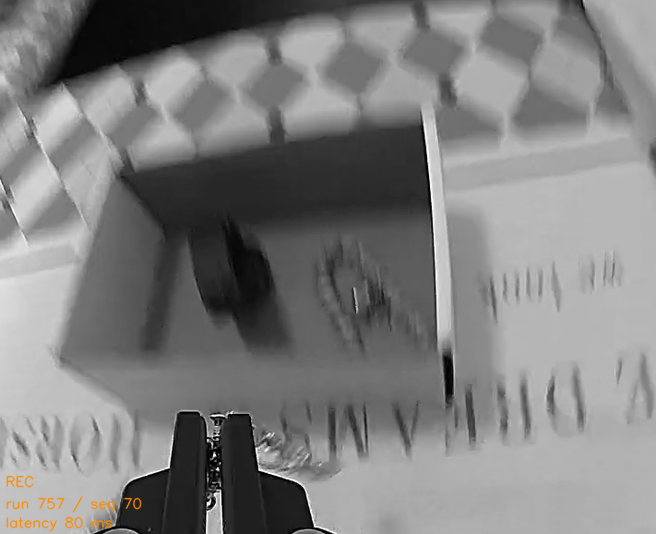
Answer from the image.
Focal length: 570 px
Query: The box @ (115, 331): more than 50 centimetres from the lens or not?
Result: no
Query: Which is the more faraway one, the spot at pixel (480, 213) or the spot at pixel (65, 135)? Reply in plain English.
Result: That's the spot at pixel (65, 135).
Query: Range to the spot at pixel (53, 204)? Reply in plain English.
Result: I'd estimate 40.5 centimetres.
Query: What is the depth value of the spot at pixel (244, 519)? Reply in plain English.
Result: 8.7 centimetres, roughly.
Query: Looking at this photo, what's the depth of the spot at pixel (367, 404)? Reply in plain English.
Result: The depth is 26.5 centimetres.
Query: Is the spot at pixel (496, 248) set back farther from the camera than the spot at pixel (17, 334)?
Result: no
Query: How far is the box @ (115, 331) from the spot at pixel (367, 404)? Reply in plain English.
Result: roughly 13.8 centimetres
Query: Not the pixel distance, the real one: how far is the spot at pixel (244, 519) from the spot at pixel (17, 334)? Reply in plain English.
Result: Close to 32.5 centimetres.
